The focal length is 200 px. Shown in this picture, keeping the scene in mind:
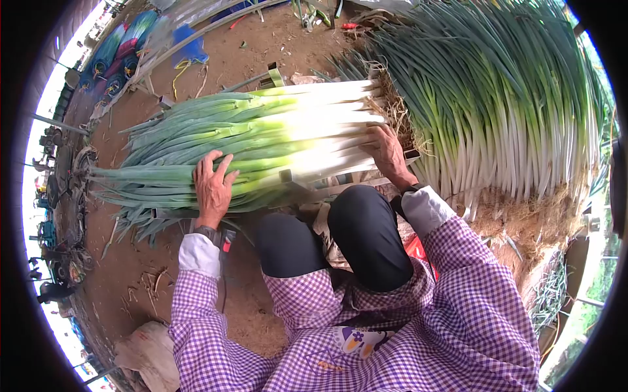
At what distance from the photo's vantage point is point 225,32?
0.996 meters

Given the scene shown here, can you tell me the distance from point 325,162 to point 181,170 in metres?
0.343

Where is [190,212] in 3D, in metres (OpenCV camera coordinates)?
(-0.372, 0.066, 0.490)

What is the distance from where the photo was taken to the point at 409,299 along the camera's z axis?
0.327m

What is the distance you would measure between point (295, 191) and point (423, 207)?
382 millimetres

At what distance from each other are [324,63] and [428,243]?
0.951 metres

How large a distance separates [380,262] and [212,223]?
0.336 meters

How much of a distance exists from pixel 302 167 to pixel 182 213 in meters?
0.381

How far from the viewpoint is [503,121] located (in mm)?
435

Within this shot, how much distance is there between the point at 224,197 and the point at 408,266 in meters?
0.395

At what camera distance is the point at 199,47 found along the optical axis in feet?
2.924

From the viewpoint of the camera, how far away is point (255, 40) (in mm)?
974

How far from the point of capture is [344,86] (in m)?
0.499

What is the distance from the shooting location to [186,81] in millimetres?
970

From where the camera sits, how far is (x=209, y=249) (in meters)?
0.323

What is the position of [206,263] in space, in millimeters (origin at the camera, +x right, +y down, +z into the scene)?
(-212, 139, 315)

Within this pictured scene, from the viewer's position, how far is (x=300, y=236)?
0.329m

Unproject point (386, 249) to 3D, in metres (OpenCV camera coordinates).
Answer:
(0.109, 0.098, 0.305)
